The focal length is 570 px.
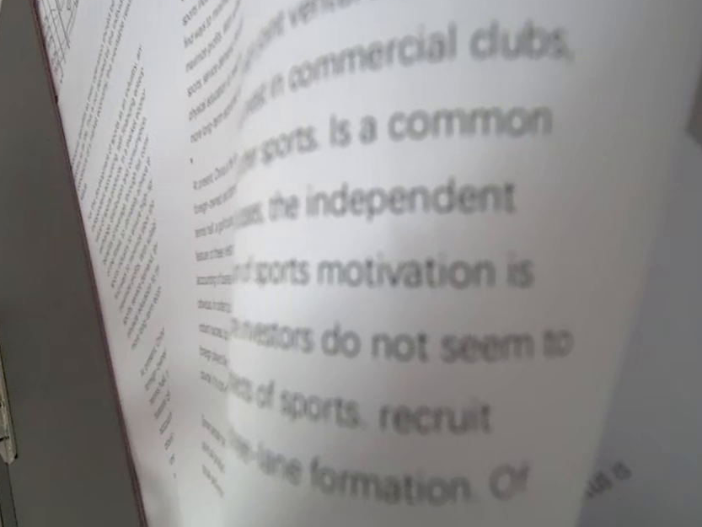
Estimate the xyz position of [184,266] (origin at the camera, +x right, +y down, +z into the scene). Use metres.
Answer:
(-0.051, 0.001, 0.175)

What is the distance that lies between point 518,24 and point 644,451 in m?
0.06

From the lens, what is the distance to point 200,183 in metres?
0.16

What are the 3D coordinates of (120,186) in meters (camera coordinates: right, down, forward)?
(-0.084, -0.026, 0.210)

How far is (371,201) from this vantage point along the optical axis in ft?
0.18

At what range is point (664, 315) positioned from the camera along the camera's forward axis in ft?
0.25

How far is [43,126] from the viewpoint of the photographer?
0.27 meters

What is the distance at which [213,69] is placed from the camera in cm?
15.4

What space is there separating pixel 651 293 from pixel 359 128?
0.05 meters

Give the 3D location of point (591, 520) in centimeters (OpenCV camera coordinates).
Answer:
(3.6, 3.7, 8.4)

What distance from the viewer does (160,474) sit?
20.2 cm

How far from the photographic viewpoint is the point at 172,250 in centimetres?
18.1

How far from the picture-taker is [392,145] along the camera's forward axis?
5.5 cm

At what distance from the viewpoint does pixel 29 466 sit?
347 mm
